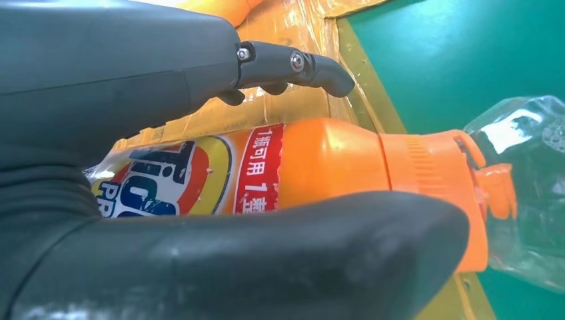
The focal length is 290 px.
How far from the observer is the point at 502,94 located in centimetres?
17.3

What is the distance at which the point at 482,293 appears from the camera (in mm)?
120

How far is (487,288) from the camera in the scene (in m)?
0.12

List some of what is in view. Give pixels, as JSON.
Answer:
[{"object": "cap", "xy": [460, 200]}]

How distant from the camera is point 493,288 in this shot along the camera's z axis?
4.73 inches

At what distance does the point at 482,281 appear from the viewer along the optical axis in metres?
0.12

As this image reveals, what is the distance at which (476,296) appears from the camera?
0.395 ft
